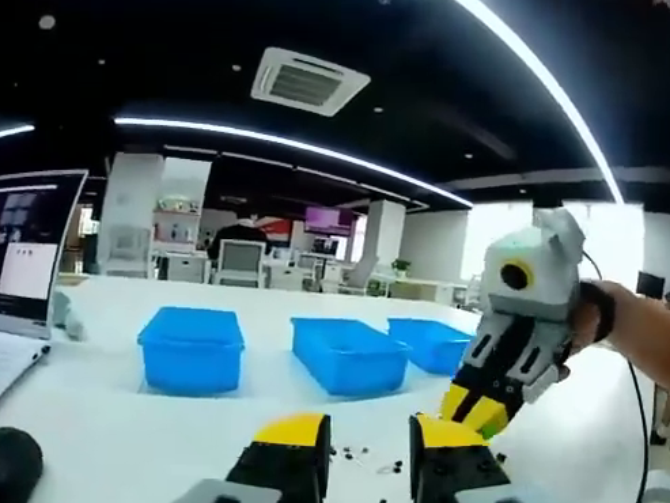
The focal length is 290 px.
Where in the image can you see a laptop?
(4, 261)

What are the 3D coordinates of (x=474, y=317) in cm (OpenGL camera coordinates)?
(57.9, -26.4, -106.5)

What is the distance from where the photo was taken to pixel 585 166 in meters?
2.635

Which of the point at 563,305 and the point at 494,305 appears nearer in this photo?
the point at 563,305

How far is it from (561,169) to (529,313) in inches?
167.73

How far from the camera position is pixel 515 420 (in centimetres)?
24.1

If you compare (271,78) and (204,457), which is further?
(271,78)

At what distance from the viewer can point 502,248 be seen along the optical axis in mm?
185

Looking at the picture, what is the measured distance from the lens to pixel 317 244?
3.738 meters

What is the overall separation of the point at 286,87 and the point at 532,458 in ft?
9.530

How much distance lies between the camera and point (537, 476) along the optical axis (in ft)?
0.450

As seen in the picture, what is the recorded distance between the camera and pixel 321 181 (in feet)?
17.427

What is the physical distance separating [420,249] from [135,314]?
5.196m

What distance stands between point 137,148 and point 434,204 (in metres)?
5.415

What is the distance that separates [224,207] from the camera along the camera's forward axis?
4.955 m

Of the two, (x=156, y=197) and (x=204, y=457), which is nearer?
(x=204, y=457)

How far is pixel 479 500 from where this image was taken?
0.042m

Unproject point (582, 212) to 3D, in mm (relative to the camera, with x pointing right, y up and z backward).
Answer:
(3998, 805, -3389)
